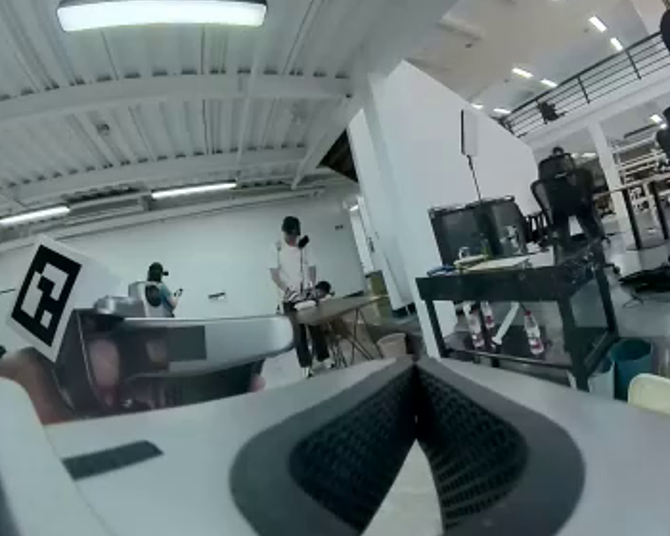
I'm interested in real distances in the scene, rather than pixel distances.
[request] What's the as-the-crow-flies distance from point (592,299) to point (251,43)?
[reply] approx. 3.30 m
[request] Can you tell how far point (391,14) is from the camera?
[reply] approx. 1.70 m
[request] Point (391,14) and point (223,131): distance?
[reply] approx. 2.41 m
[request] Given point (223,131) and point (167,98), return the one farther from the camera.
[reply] point (223,131)
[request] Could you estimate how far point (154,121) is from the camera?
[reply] approx. 2.74 m
